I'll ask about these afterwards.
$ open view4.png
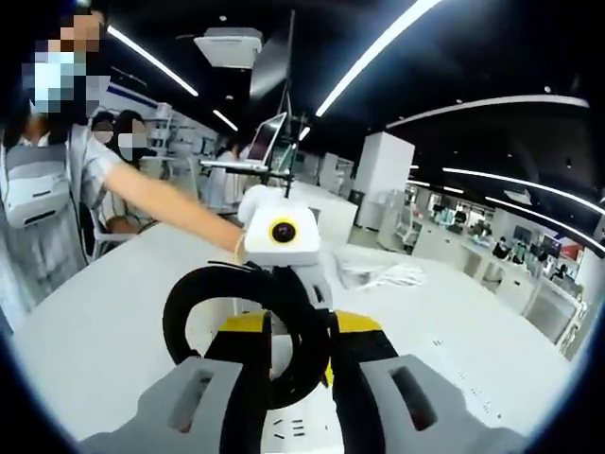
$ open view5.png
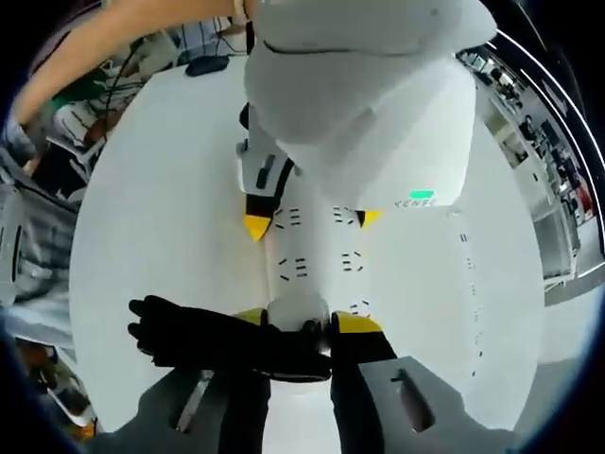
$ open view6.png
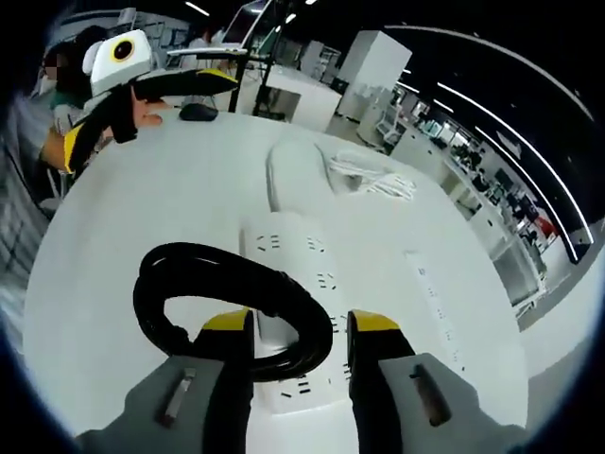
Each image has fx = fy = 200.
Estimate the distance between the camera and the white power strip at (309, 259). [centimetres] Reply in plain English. The range from the camera to the white power strip at (309, 259) is 19.1 centimetres.
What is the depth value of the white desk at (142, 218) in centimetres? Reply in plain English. The white desk at (142, 218) has a depth from the camera of 18.3 centimetres.
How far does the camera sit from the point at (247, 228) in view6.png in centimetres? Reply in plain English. The point at (247, 228) in view6.png lies at roughly 20.6 centimetres from the camera.
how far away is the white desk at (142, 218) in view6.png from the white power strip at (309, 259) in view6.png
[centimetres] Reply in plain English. The distance of the white power strip at (309, 259) in view6.png from the white desk at (142, 218) in view6.png is about 20.1 centimetres.
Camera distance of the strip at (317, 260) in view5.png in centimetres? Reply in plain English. The strip at (317, 260) in view5.png is at a depth of 15.9 centimetres.
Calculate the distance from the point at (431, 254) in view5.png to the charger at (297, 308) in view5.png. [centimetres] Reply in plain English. Measured in 3D, the distance from the point at (431, 254) in view5.png to the charger at (297, 308) in view5.png is 20.0 centimetres.
